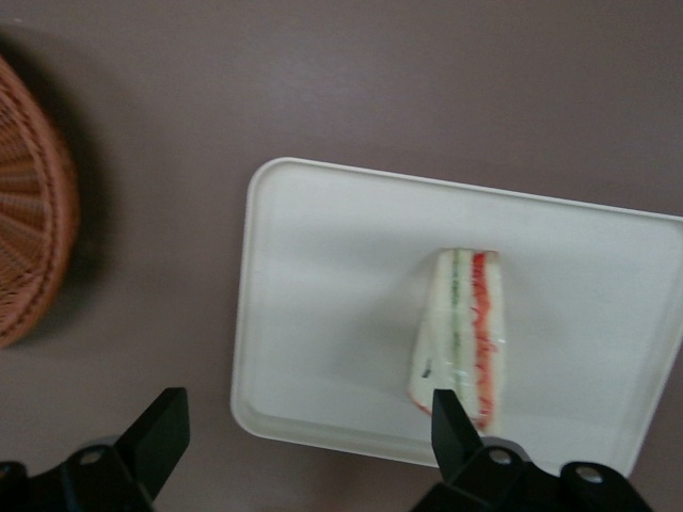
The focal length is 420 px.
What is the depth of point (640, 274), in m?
0.34
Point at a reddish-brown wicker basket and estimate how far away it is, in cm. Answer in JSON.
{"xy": [32, 213], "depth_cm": 35.7}
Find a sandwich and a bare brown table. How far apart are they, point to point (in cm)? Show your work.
Sandwich: at (464, 336), depth ≈ 31.1 cm
Bare brown table: at (321, 86), depth ≈ 33.0 cm
Offset in the image plane ≈ 22.4 cm
Depth offset = 33.0 - 31.1 = 1.9 cm
Distance = sqrt(offset in the image plane^2 + depth offset^2) = sqrt(22.4^2 + 1.9^2) = 22.5 cm
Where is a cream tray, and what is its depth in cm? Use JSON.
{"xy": [321, 309], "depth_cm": 37.5}
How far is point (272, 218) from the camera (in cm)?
35.6
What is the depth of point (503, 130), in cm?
32.8
